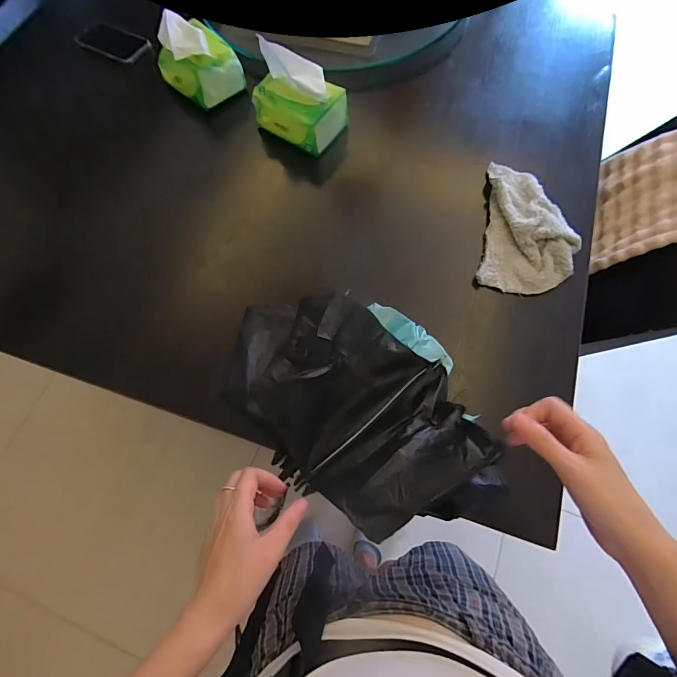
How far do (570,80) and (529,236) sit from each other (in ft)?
1.395

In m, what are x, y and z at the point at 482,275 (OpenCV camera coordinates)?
(0.208, -0.091, 0.551)

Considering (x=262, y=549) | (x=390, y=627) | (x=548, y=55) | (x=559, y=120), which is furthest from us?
(x=548, y=55)

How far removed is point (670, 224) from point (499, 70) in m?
0.428

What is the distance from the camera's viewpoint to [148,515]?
1.578 m

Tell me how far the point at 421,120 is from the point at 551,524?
0.655 m

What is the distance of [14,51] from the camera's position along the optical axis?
0.906 m

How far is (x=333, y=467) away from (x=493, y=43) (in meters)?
0.901

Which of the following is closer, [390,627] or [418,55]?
[390,627]

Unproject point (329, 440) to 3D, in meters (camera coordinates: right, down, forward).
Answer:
(-0.010, 0.111, 0.415)

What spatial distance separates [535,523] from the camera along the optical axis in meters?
0.435

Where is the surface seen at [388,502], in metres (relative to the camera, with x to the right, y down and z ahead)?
(0.044, 0.144, 0.335)

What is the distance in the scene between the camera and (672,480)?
4.298 feet

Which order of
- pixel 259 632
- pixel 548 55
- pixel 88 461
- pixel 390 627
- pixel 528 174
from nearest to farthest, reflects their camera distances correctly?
1. pixel 390 627
2. pixel 259 632
3. pixel 528 174
4. pixel 548 55
5. pixel 88 461

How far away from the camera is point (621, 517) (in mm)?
262

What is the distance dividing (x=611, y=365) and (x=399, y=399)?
54.64 inches

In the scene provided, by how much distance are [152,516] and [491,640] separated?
5.291 feet

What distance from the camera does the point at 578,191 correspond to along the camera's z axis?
622 millimetres

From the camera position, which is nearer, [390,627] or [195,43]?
[390,627]

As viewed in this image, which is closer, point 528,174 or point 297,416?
point 297,416

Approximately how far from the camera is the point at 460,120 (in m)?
0.675

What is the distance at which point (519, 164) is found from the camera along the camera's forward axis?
653mm

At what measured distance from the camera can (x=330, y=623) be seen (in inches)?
13.72
